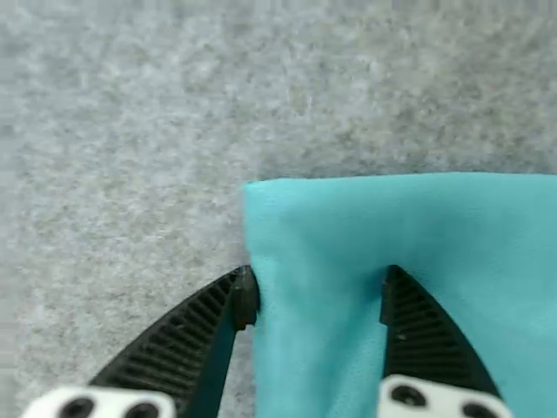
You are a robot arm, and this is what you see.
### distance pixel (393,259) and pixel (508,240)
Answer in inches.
approximately 1.3 inches

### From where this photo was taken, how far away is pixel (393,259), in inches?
approximately 4.6 inches

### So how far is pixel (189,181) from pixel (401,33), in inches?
approximately 2.7 inches

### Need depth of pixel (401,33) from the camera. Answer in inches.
approximately 4.0 inches

